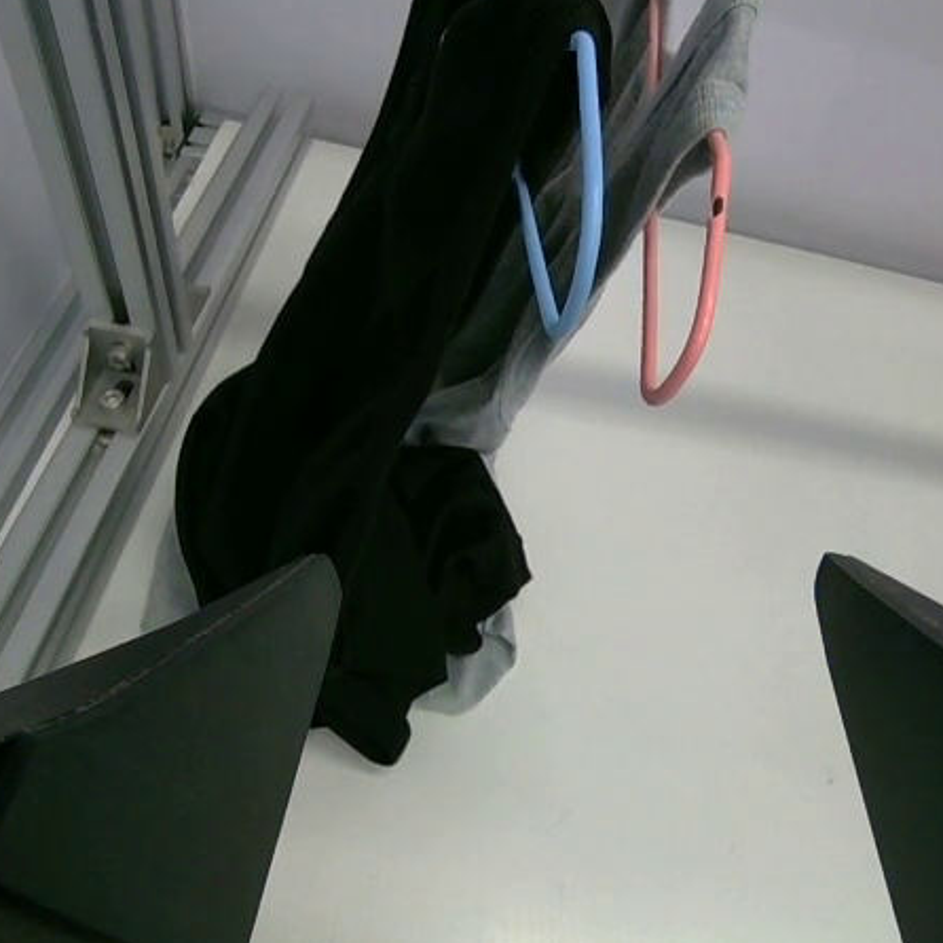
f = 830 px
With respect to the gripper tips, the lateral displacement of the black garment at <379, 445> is 64 mm left.
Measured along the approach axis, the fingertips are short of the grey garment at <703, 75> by 121 mm.
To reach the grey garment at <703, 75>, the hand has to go right.
